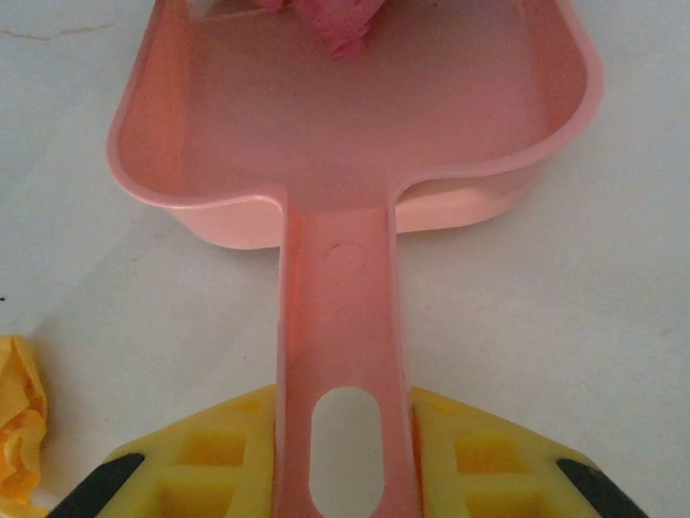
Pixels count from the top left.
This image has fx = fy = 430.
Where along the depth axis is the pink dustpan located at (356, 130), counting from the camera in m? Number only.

0.153

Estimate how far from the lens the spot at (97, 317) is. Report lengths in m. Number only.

0.148

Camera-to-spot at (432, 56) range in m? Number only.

0.159

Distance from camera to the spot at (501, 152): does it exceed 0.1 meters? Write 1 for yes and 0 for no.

1

